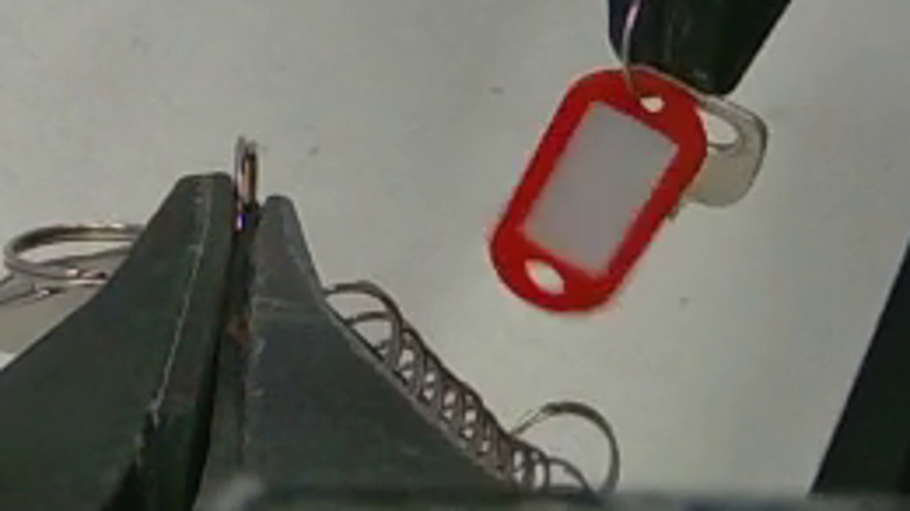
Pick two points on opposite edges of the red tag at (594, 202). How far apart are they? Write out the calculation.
Physical size ≈ 4.1 cm
Endpoints: (538, 307), (661, 79)
Size in the image = √((661 - 538)² + (307 - 79)²) = 259 px
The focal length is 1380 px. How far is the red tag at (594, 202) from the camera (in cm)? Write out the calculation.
Distance = focal length · physical size / size in the image = 1380 · 4.1 / 259 = 21.8 cm
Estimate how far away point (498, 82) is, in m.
0.51
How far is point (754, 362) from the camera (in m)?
0.44
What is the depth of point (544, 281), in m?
0.22
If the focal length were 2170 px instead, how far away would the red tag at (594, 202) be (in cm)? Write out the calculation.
Distance = focal length · physical size / size in the image = 2170 · 4.1 / 259 = 34.4 cm
